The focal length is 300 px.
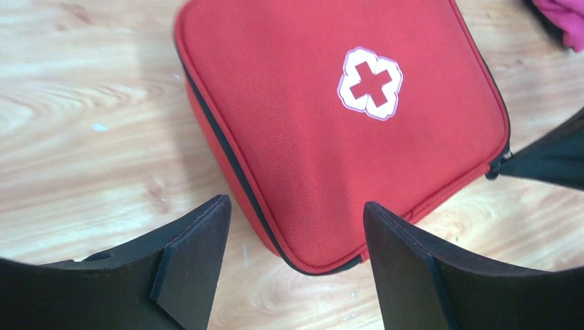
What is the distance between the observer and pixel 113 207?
0.256 meters

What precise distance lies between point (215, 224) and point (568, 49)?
62.6 centimetres

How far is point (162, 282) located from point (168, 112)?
236 millimetres

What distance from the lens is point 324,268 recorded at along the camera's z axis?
0.210 metres

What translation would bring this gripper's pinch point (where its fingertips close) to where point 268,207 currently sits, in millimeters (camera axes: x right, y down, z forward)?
(-19, 8, 51)

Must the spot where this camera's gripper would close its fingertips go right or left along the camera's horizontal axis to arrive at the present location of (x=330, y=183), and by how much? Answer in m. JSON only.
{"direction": "right", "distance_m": 0.024}

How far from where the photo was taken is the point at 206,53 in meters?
0.197

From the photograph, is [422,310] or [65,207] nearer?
[422,310]

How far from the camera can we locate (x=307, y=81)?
21.9cm

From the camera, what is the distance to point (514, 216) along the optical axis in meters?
0.397

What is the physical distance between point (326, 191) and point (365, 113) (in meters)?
0.072

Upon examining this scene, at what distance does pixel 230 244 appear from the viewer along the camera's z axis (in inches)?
11.12

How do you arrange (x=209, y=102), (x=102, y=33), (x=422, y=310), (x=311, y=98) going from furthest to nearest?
(x=102, y=33), (x=311, y=98), (x=209, y=102), (x=422, y=310)

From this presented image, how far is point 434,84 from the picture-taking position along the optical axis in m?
0.260

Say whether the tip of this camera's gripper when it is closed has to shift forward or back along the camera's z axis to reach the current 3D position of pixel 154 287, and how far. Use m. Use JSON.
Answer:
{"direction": "back", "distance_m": 0.076}

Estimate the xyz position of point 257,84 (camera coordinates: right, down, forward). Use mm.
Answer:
(-27, -58, 206)

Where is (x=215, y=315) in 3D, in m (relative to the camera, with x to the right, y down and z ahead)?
(-0.075, 0.136, 0.271)

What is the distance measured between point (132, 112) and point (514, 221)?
476mm

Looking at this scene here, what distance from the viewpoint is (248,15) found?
8.25 inches

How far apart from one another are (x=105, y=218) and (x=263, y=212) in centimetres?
15.4

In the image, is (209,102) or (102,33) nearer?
(209,102)

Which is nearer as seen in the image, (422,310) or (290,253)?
(422,310)

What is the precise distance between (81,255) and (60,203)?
47 millimetres

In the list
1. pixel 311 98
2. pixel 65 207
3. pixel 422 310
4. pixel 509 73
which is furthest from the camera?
pixel 509 73

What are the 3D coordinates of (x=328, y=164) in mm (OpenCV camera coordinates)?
(22, -2, 216)

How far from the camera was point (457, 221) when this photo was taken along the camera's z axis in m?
0.367

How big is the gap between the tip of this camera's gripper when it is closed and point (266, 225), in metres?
0.060
